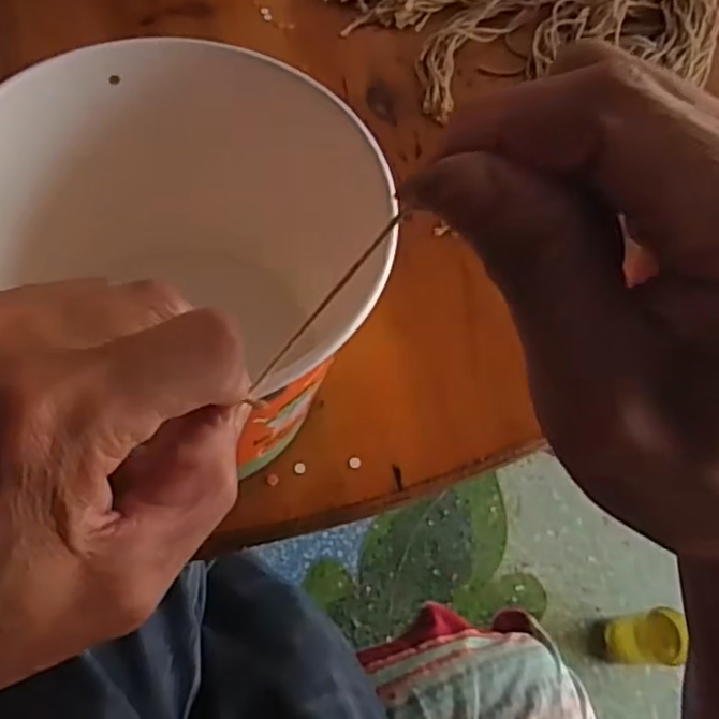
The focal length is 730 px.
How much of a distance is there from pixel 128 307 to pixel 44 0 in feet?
1.271

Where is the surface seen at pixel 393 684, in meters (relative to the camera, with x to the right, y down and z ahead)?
(0.025, 0.256, 0.603)

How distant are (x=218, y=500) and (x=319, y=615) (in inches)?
13.81

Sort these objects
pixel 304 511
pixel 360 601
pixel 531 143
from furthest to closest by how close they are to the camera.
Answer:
pixel 360 601 → pixel 304 511 → pixel 531 143

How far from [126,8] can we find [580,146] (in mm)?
427

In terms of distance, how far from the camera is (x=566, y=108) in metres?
0.133

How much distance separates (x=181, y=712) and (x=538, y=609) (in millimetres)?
756

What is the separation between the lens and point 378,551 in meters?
1.101

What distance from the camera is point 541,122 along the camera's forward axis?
0.136m

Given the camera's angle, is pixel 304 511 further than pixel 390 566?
No

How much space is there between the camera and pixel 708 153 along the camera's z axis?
130 mm

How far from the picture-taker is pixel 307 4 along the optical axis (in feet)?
1.548

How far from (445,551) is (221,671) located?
0.684m

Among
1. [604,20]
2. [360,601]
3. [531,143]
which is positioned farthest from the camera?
[360,601]

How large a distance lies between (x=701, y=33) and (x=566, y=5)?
90 millimetres

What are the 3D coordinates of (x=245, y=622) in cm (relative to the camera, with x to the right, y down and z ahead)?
(-7.5, 16.8, 47.8)

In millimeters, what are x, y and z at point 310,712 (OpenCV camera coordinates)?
(-31, 208, 449)

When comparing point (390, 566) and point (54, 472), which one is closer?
point (54, 472)

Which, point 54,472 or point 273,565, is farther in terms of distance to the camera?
point 273,565

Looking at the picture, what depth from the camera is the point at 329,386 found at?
37.3 cm

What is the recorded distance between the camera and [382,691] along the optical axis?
0.599 metres

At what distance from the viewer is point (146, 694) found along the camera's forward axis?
41.9 cm

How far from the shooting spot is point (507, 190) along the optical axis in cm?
14.2
